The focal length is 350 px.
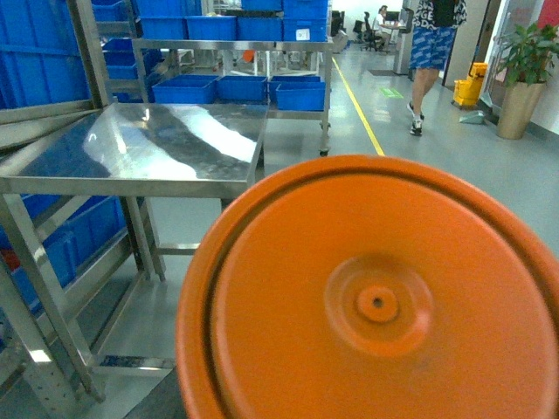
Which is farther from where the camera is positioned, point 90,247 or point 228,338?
point 90,247

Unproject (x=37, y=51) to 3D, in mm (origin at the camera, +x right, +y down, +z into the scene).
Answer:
(-674, -455, 947)

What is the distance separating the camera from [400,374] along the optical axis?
0.268 feet

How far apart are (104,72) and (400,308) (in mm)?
1306

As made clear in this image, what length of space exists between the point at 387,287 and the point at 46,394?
3.841 ft

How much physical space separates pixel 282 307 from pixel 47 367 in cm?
109.4

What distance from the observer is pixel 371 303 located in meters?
0.089

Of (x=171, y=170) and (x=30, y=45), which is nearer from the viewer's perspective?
(x=171, y=170)

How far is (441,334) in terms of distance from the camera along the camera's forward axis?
0.279ft

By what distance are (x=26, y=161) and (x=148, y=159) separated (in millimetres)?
259

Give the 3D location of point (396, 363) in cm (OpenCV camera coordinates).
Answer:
(2.6, 3.5, 8.3)

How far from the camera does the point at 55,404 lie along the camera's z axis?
0.963 m

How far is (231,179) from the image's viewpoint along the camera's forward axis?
689 millimetres

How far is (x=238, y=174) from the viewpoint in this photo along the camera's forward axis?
711 millimetres

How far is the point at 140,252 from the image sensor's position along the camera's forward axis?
4.841 feet

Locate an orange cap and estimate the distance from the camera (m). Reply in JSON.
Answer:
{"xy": [376, 298], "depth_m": 0.090}

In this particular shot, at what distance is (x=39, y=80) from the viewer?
97.1 centimetres

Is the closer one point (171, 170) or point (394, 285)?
point (394, 285)
